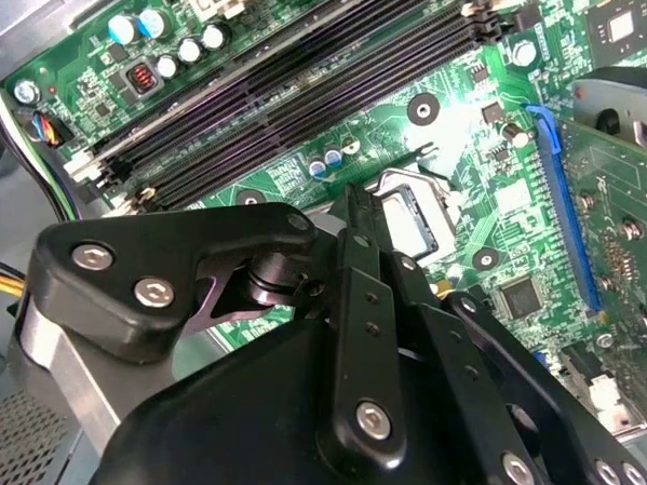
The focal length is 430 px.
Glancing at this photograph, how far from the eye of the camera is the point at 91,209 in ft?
0.577

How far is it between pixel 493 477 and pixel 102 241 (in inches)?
2.96

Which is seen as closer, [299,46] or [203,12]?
[203,12]

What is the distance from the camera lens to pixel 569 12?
143mm

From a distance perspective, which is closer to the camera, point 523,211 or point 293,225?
point 293,225

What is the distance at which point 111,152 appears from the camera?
0.128 m

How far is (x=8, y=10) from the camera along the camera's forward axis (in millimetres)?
138

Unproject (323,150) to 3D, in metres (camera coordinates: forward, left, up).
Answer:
(0.162, 0.000, 0.035)

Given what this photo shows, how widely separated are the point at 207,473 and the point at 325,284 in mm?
62

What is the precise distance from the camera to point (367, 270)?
0.108 m

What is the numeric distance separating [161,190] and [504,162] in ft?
0.440

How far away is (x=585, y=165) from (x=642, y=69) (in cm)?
3.4

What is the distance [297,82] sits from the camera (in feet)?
0.486

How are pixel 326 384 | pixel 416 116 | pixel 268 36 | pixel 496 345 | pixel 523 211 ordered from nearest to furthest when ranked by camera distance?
pixel 326 384 < pixel 496 345 < pixel 268 36 < pixel 416 116 < pixel 523 211

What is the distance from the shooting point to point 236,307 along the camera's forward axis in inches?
4.19

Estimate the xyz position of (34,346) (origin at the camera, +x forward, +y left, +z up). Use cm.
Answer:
(7.5, 5.1, -1.8)

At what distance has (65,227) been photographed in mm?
75
